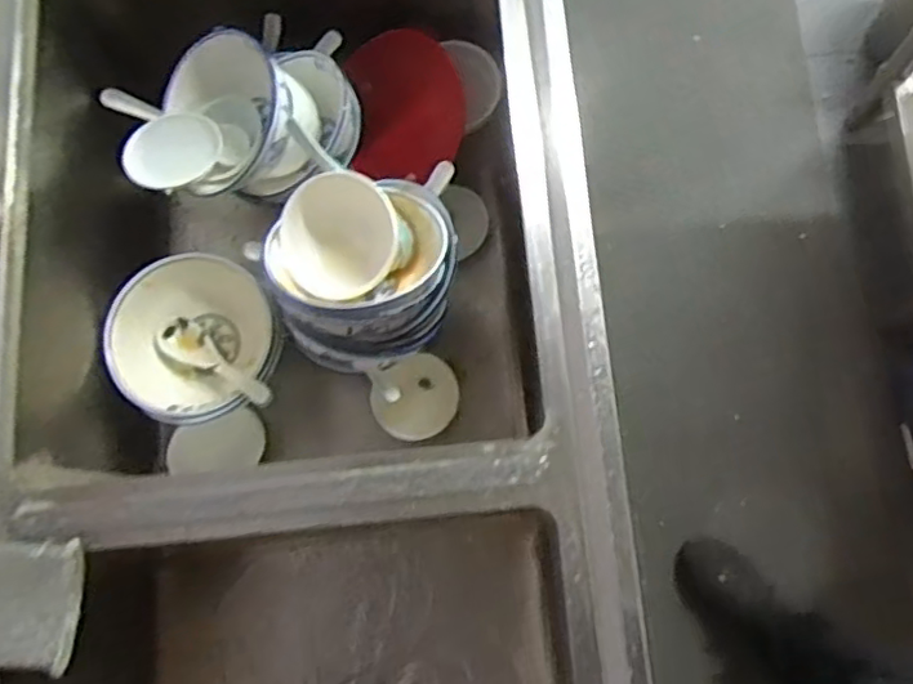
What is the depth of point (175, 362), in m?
0.69
